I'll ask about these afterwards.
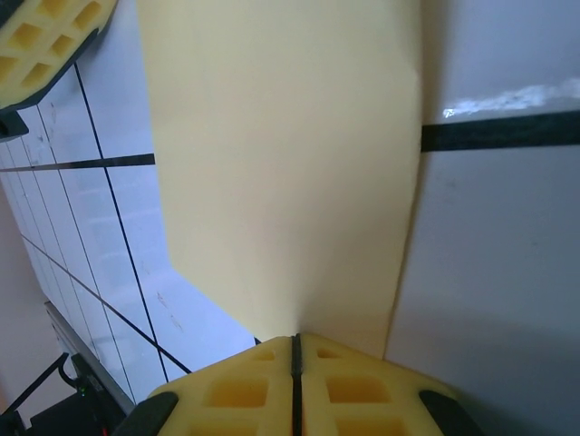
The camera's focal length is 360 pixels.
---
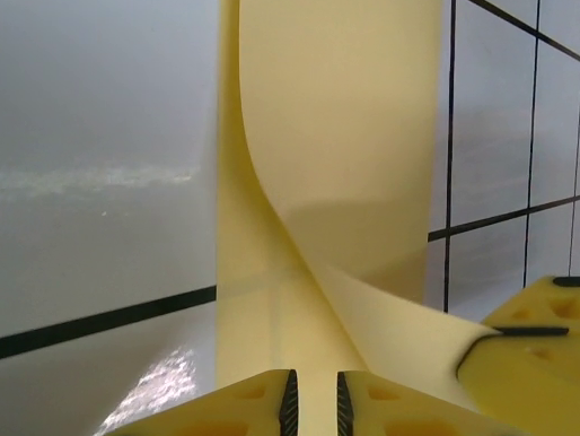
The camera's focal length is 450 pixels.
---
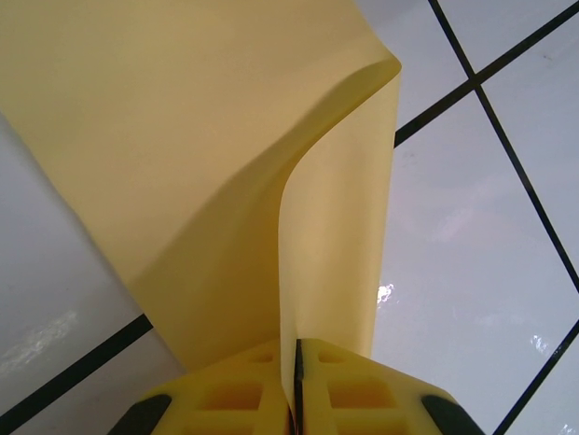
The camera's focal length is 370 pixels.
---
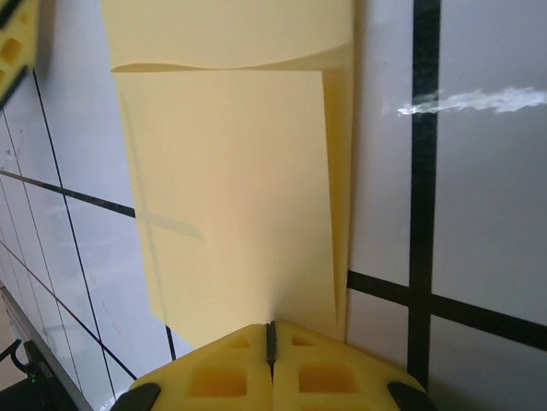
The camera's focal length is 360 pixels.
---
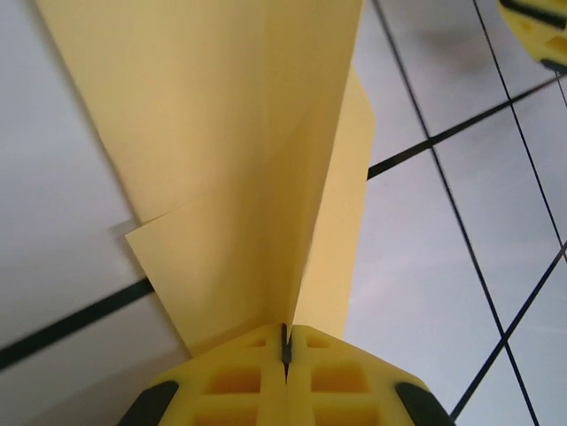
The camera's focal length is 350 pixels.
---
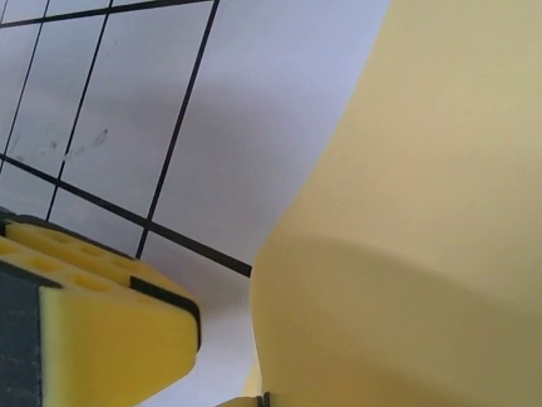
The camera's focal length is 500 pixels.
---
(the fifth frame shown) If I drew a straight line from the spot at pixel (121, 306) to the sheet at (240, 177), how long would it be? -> 0.044 m
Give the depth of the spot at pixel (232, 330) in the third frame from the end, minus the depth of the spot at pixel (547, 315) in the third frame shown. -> -0.026 m
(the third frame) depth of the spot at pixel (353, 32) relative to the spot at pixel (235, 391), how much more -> 0.039 m
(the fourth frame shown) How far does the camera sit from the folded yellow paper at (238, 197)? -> 0.089 m
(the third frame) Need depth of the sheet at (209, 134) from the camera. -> 0.092 m
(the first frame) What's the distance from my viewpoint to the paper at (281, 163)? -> 0.079 m
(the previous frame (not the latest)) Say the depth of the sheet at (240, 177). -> 0.099 m
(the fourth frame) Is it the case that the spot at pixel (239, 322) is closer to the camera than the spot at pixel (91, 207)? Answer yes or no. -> Yes
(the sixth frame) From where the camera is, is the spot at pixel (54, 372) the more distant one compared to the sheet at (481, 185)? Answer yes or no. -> No
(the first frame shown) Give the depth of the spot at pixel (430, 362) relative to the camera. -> 0.067 m
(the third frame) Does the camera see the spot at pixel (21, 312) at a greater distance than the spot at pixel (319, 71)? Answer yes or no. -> No
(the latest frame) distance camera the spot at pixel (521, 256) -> 0.110 m
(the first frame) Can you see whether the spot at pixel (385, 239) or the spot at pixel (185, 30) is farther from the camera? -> The spot at pixel (185, 30)
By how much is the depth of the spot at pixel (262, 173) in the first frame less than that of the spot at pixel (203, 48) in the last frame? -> 0.125 m
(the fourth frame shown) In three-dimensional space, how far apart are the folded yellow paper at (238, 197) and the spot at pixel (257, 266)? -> 0.018 m
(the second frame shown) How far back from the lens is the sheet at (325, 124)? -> 0.133 m
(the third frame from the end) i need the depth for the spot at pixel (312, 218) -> 0.074 m
